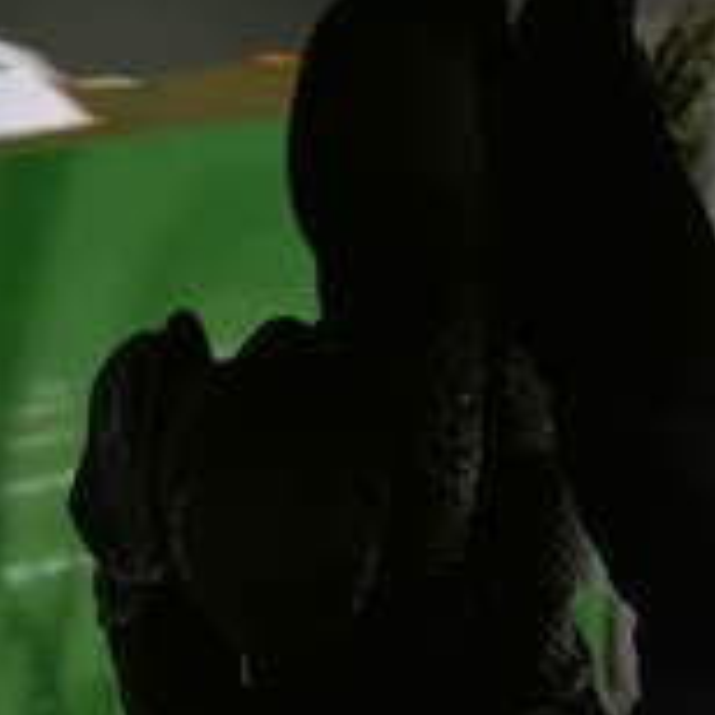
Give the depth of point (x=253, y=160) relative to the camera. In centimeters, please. About 135.7 cm from the camera.
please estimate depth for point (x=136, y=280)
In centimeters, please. The depth is 129.2 cm.
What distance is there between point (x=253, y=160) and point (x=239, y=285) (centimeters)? Around 18.4 cm, point to point.
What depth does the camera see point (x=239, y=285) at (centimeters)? About 136.0 cm.
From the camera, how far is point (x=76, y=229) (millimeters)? The camera is 1246 mm from point (x=76, y=229).
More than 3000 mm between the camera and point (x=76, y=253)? no
